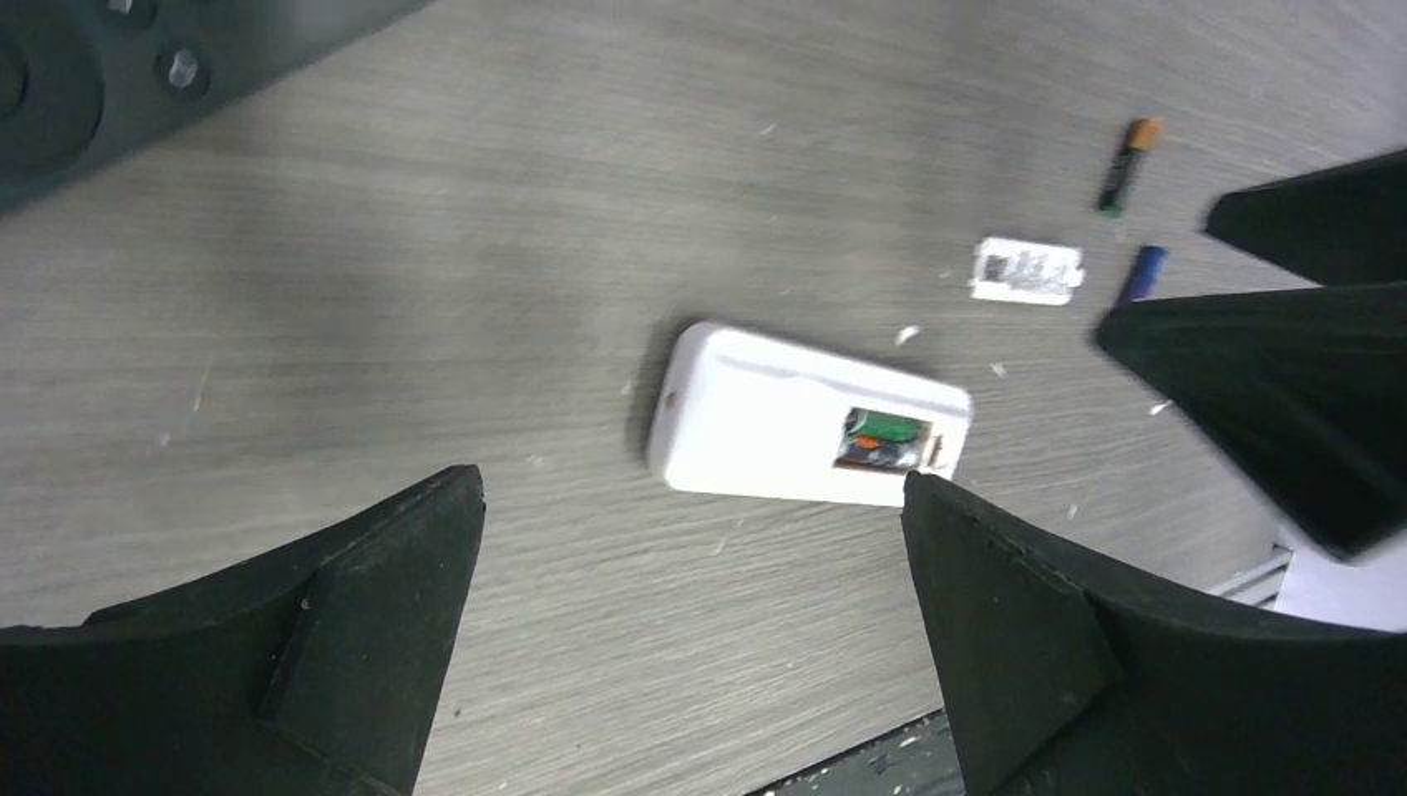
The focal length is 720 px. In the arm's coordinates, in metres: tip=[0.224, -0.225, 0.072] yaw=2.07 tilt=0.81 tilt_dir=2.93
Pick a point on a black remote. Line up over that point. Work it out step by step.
Black remote: at (102, 68)
Going straight down, the gripper lands at: (565, 414)
Error right in the image: about -0.086 m
Error up in the image: about 0.079 m
Image right, in the arm's axes = (cos(yaw), sin(yaw)) = (cos(2.07), sin(2.07)) = (-0.479, 0.878)
Image up, in the arm's axes = (-sin(yaw), cos(yaw)) = (-0.878, -0.479)
Move = error right * image right + error up * image up = -0.086 * (-0.479, 0.878) + 0.079 * (-0.878, -0.479) = (-0.028, -0.113) m
Goal = tip + move = (0.224, -0.225) + (-0.028, -0.113) = (0.196, -0.338) m
Distance to move = sqrt((-0.028)^2 + (-0.113)^2) = 0.116 m
Lined up before moving (within 0.02 m)? 0.116 >= 0.02, so no
